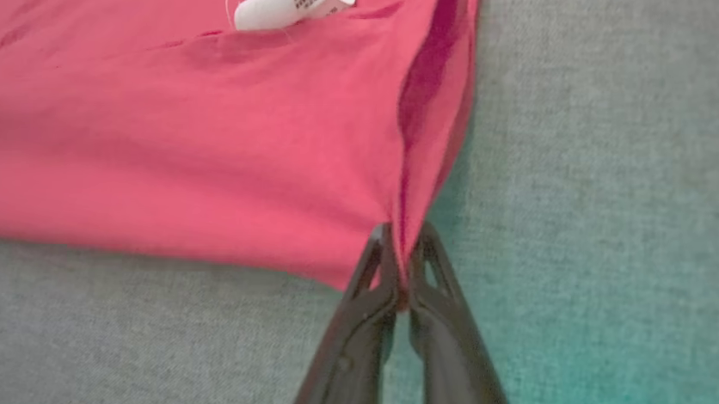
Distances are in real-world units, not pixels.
* **est. distance point 75,238 to point 419,120:** 12.9 cm
* **deeper of point 633,272 and point 75,238:** point 75,238
* **farther target (point 160,107, point 419,120):** point 160,107
* **point 234,177 distance from point 633,272:** 11.7 cm
* **point 234,177 distance to camera:** 13.8 cm
* **point 291,287 distance to camera:** 12.9 cm
* **sensor-to-point 315,232 distance:** 12.3 cm
